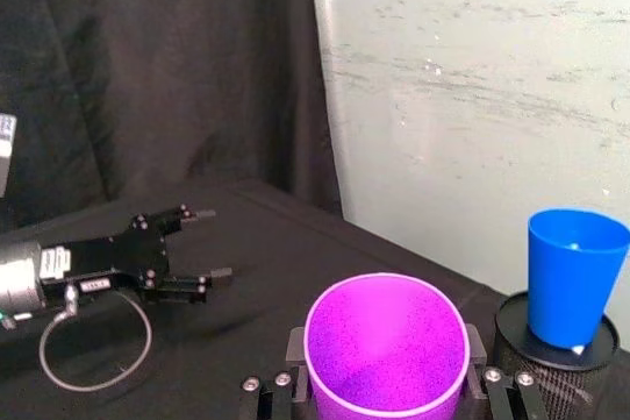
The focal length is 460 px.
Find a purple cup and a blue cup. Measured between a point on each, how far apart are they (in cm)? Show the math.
Purple cup: at (386, 337), depth ≈ 16.9 cm
Blue cup: at (592, 239), depth ≈ 32.1 cm
Gap across the image ≈ 15.9 cm
Depth gap = 32.1 − 16.9 = 15.2 cm
Distance = √(gap across the image² + depth gap²) = √(15.9² + 15.2²) = 22.0 cm
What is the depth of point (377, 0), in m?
0.886
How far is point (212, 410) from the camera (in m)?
0.388
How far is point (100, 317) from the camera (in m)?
0.502
